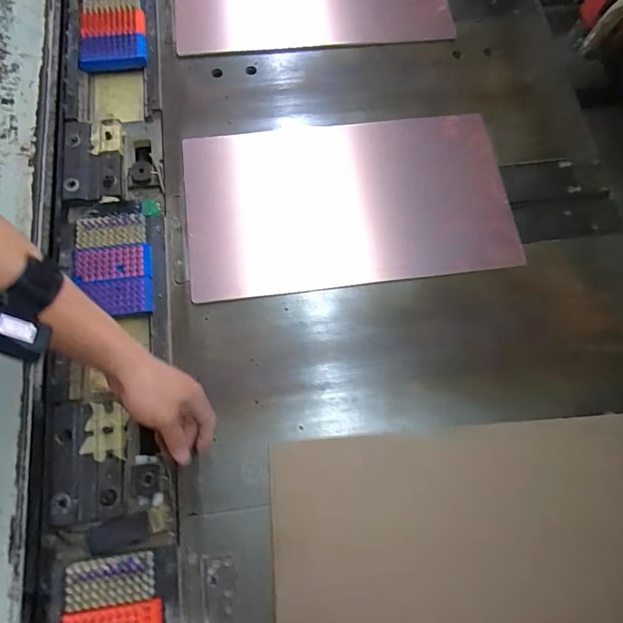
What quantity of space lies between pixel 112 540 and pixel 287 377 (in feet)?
1.025

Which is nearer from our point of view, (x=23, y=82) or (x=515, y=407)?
(x=515, y=407)

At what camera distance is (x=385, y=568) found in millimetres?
530

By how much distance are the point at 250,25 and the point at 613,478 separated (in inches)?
44.83

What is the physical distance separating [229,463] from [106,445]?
0.165 meters

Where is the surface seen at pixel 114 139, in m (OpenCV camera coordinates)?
(-0.329, -0.288, 0.692)

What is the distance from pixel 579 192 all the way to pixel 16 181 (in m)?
0.888

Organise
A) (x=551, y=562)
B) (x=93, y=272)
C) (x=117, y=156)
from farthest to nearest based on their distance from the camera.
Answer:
(x=117, y=156) → (x=93, y=272) → (x=551, y=562)

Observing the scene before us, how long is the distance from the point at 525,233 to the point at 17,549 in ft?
2.659

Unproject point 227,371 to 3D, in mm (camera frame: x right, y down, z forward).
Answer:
(-119, 86, 589)

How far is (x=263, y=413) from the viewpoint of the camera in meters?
0.575

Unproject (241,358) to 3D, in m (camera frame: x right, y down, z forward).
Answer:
(-0.100, 0.067, 0.594)

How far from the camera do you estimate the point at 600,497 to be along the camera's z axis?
552mm

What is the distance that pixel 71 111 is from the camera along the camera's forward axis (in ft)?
2.339

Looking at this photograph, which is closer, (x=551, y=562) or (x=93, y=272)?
(x=551, y=562)

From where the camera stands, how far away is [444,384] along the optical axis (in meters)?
0.592

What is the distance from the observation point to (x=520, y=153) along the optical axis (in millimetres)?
710

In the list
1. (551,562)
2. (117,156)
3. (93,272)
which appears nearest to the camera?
(551,562)

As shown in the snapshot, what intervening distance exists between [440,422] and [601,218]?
1.433ft

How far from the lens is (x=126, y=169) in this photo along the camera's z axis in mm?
683

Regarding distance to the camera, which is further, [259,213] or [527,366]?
[259,213]

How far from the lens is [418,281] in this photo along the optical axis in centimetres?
63.3

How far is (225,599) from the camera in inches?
20.20
